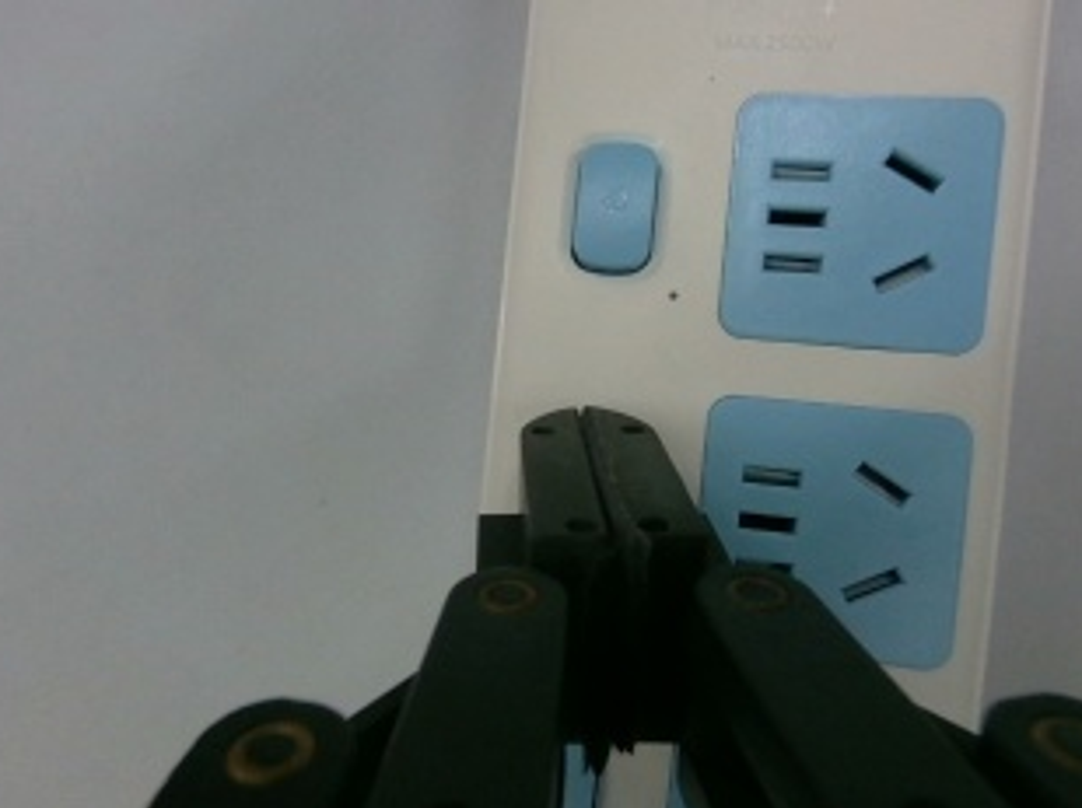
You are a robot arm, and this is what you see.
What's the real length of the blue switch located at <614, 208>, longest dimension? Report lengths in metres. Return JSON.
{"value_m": 0.019}
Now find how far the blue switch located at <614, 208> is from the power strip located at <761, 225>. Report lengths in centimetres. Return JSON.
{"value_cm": 2.0}
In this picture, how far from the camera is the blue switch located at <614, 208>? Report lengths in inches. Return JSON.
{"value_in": 4.2}
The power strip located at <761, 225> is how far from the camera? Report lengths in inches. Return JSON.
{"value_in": 4.1}
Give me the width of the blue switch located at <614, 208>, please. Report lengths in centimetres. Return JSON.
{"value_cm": 1.1}
